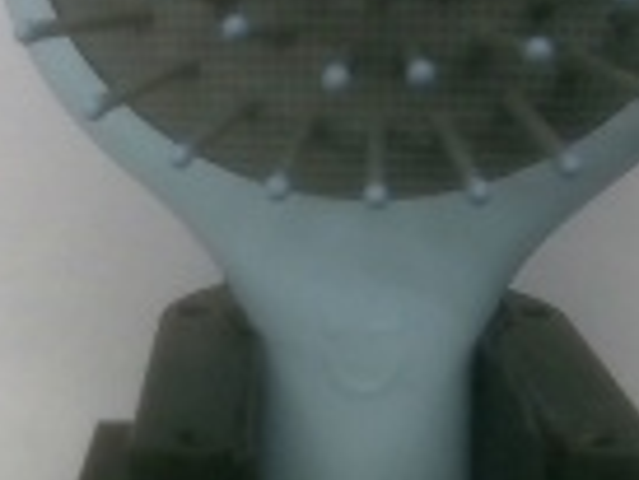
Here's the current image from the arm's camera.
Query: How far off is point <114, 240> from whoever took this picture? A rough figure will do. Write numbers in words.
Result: One hundred sixty-four millimetres.
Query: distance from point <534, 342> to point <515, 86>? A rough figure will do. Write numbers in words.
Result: Twenty-two millimetres.
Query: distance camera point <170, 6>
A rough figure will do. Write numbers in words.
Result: Eighty-four millimetres.
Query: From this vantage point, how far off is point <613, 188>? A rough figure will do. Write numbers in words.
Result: One hundred sixty-four millimetres.
